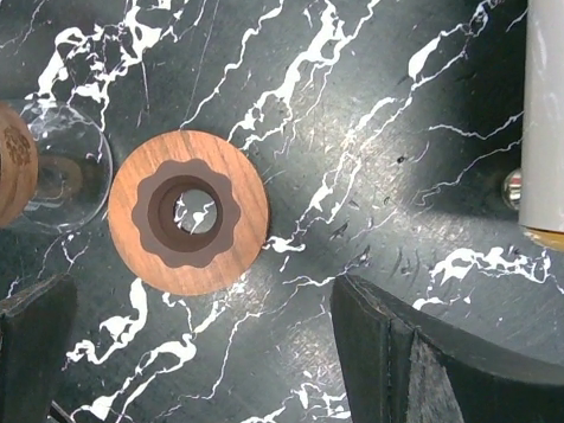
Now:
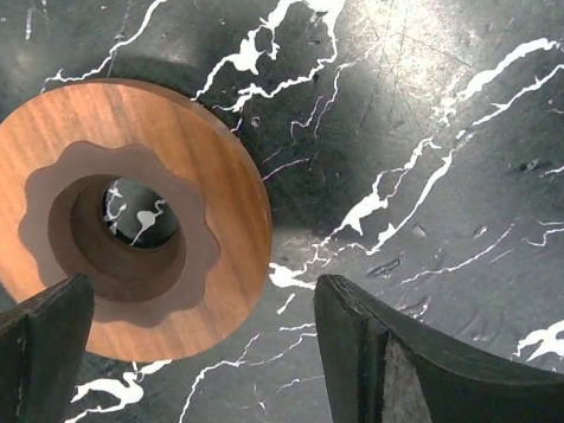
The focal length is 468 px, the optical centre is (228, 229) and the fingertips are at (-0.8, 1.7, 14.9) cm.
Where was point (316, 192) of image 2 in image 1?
[292, 189]
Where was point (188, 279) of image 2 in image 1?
[224, 231]
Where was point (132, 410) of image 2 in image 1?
[188, 367]
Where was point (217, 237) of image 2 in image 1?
[239, 205]
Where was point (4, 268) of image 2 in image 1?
[120, 240]
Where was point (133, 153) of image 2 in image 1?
[194, 163]
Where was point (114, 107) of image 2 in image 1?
[185, 141]
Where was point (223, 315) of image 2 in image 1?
[245, 253]
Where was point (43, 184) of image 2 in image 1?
[147, 185]
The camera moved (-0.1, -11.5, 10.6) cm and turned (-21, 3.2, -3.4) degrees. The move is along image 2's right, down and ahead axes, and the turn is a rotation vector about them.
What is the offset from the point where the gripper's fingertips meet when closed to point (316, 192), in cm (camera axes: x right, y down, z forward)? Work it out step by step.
Match in image 1: (292, 189)
Lens distortion: small
With the camera's turn undone = (292, 189) rotated by (21, -3.2, 3.4) degrees = (279, 7)
Disparity in y = 7 - 192 = -185 px
Pixels from centre = 7 - 229 = -222 px
Depth = (focal length × move down - pixels from centre × move ahead) / disparity = (468 × (-11.5) - (-222) × 10.6) / (-185) = (-5382 - (-2353.2)) / (-185) = -3028.8 / (-185) = 16.4 cm
Right of the camera = (x - centre x) × depth / focal length = (316 - 228) × 16.4 / 468 = 3.1 cm
Down from the camera = (y - centre y) × depth / focal length = (192 - 229) × 16.4 / 468 = -1.3 cm
From the fingertips = (right, down, depth) - fingertips = (3.1, -1.3, 16.4) - (-0.8, 1.7, 14.9) = (3.9, -3.0, 1.5) cm
If I closed now, would that point be between the fingertips? no
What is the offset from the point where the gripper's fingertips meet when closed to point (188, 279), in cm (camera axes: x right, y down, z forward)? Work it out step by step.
Match in image 1: (224, 231)
Lens distortion: small
With the camera's turn undone = (224, 231) rotated by (21, -3.2, 3.4) degrees = (202, 50)
Disparity in y = 50 - 279 = -229 px
Pixels from centre = 50 - 229 = -179 px
Depth = (focal length × move down - pixels from centre × move ahead) / disparity = (468 × (-11.5) - (-179) × 10.6) / (-229) = (-5382 - (-1897.4)) / (-229) = -3484.6 / (-229) = 15.2 cm
Right of the camera = (x - centre x) × depth / focal length = (188 - 228) × 15.2 / 468 = -1.3 cm
Down from the camera = (y - centre y) × depth / focal length = (279 - 229) × 15.2 / 468 = 1.6 cm
From the fingertips = (right, down, depth) - fingertips = (-1.3, 1.6, 15.2) - (-0.8, 1.7, 14.9) = (-0.5, -0.1, 0.3) cm
If I closed now, would that point be between the fingertips? yes
